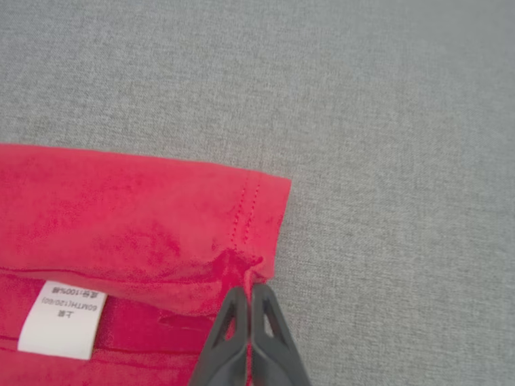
> What is the depth value of the garment?
Approx. 4.9 inches.
> Before the grasp: does the white label fit within a 1.8 inches grip aperture?
Yes.
> What is the distance between the camera and the white label?
Approx. 4.7 inches.
> how far is it the garment to the white label
Approx. 1.7 inches.
